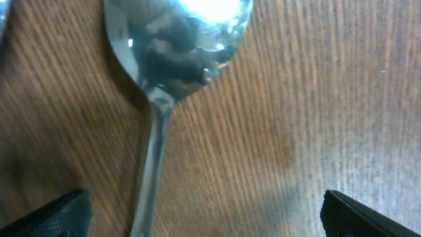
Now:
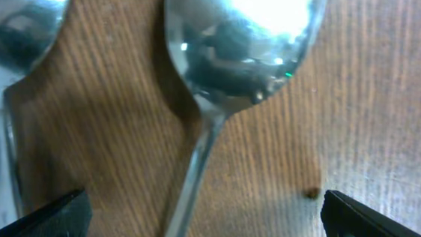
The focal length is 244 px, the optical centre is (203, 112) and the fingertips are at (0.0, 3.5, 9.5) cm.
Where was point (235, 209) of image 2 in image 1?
[201, 194]
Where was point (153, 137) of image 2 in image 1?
[114, 130]
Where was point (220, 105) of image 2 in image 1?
[168, 94]
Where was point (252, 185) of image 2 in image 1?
[213, 170]
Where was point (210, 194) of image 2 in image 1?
[174, 181]
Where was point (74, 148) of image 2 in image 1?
[39, 145]
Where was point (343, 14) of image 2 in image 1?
[278, 2]
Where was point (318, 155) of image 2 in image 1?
[273, 137]
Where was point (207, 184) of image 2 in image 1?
[170, 172]
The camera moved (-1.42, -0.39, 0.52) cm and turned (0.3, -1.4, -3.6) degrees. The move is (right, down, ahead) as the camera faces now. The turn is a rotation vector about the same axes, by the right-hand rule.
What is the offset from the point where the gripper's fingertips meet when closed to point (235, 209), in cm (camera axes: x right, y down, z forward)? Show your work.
Match in image 1: (201, 194)
Lens distortion: small
Corrected for the turn = (201, 194) rotated by (-0.3, 1.4, 3.6) degrees = (202, 195)
Parallax in x = 202 - 235 = -33 px
Pixels from centre = 202 - 203 = -1 px
Depth = (focal length * move right - pixels from centre * move ahead) / parallax = (244 * (-1.42) - (-1) * 0.52) / (-33) = (-346.48 - (-0.52)) / (-33) = -345.96 / (-33) = 10.5 cm
Right of the camera = (x - centre x) * depth / focal length = (235 - 203) * 10.5 / 244 = 1.4 cm
Down from the camera = (y - centre y) * depth / focal length = (209 - 112) * 10.5 / 244 = 4.2 cm
Offset = (right, down, depth) - fingertips = (1.4, 4.2, 10.5) - (0.0, 3.5, 9.5) = (1.4, 0.7, 1.0) cm
If I closed now, would that point be between the fingertips? maybe
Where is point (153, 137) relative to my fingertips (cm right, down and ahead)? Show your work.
Match in image 1: (114, 130)
Lens distortion: small
Corrected for the turn = (114, 130) rotated by (-0.3, 1.4, 3.6) degrees = (120, 126)
Parallax in x = 120 - 153 = -33 px
Pixels from centre = 120 - 203 = -83 px
Depth = (focal length * move right - pixels from centre * move ahead) / parallax = (244 * (-1.42) - (-83) * 0.52) / (-33) = (-346.48 - (-43.16)) / (-33) = -303.32 / (-33) = 9.2 cm
Right of the camera = (x - centre x) * depth / focal length = (153 - 203) * 9.2 / 244 = -1.9 cm
Down from the camera = (y - centre y) * depth / focal length = (137 - 112) * 9.2 / 244 = 0.9 cm
Offset = (right, down, depth) - fingertips = (-1.9, 0.9, 9.2) - (0.0, 3.5, 9.5) = (-1.9, -2.6, -0.3) cm
If I closed now, would that point be between the fingertips? no
